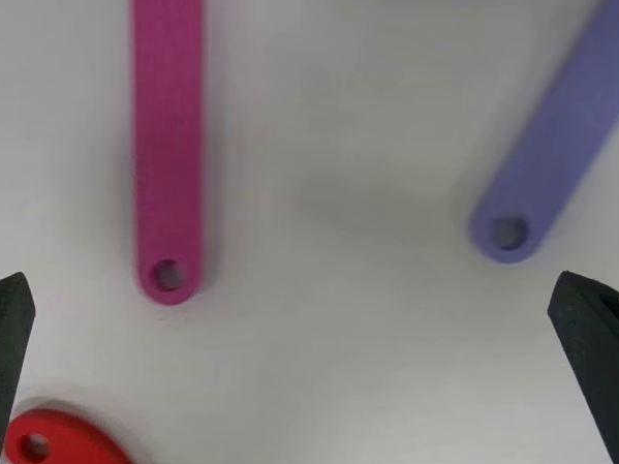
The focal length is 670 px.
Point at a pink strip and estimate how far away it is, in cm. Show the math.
Location: (168, 130)
Endpoints: (133, 130), (203, 130)
Apparent size = 203 - 133 = 70 px
True size ≈ 1.8 cm
Depth = focal length * true size / apparent size = 670 * 1.8 / 70 = 17.2 cm
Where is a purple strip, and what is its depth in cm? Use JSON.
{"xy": [590, 100], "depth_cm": 16.3}
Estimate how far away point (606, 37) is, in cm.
15.9
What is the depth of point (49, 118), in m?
0.185
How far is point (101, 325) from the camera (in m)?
0.196
